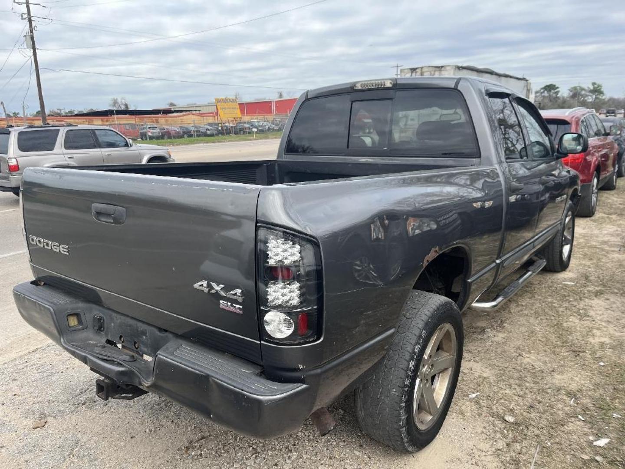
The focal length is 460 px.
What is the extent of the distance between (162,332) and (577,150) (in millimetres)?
4177

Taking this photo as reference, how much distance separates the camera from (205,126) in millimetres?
52969

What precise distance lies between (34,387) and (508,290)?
350cm

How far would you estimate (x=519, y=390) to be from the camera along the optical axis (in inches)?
120

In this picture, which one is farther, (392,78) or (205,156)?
(205,156)

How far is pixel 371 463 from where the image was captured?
240 centimetres

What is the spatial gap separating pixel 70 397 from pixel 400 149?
112 inches

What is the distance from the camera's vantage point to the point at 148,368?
210cm

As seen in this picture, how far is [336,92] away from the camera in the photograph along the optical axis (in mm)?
3885

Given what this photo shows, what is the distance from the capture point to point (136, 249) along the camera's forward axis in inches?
81.0

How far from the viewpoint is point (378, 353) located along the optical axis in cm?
210

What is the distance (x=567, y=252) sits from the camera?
541 centimetres

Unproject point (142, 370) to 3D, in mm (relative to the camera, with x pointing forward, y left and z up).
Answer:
(2100, 769, -614)

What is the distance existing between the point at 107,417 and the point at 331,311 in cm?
187

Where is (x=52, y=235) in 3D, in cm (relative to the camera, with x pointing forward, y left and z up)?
(251, 141, -1)

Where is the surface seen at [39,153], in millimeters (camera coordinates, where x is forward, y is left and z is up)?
(10492, 6182, 1831)

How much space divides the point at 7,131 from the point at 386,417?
11.4 meters

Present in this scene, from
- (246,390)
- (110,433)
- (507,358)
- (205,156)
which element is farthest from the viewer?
(205,156)

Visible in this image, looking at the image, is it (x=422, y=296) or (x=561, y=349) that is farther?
(x=561, y=349)

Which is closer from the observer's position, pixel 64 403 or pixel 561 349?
pixel 64 403

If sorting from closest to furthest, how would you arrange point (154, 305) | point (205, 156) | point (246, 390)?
1. point (246, 390)
2. point (154, 305)
3. point (205, 156)

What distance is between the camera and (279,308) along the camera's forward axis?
1.68 m

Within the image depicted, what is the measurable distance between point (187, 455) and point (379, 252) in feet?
5.05
